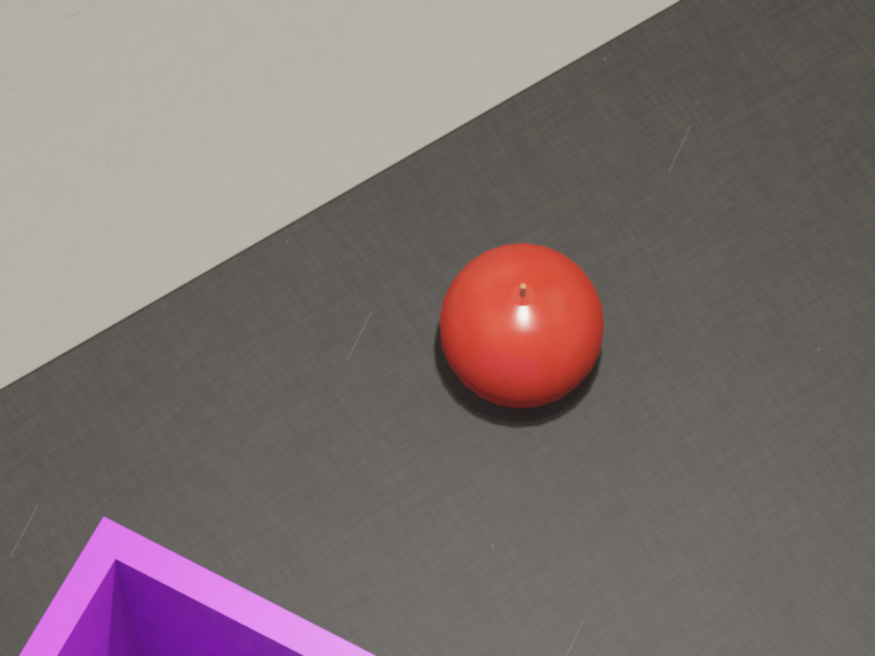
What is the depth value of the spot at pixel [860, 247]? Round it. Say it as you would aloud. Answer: five feet
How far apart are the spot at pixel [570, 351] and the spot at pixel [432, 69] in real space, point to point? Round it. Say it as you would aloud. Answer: three feet
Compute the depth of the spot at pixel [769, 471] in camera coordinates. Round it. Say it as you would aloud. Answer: five feet
